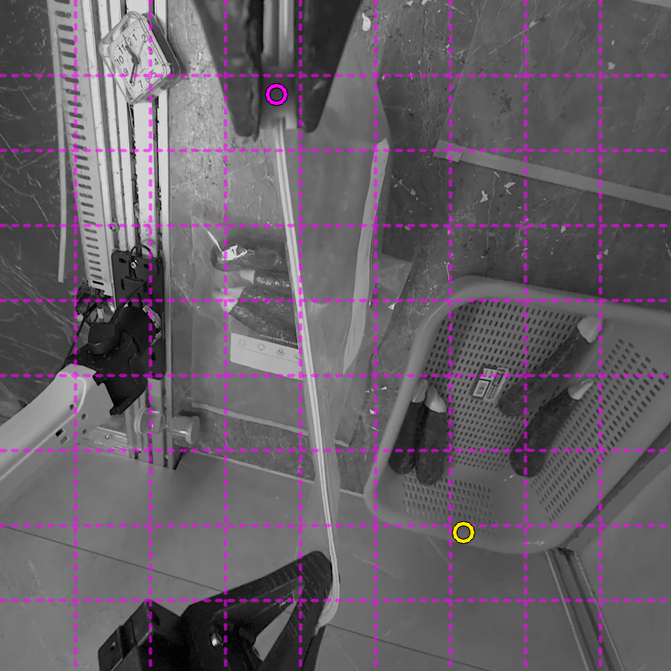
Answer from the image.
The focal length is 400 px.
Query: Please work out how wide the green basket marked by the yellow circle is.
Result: around 27.0 cm
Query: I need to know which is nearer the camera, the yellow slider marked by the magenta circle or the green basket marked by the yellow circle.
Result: the yellow slider
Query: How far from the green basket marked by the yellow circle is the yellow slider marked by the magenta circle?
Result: around 64.8 cm
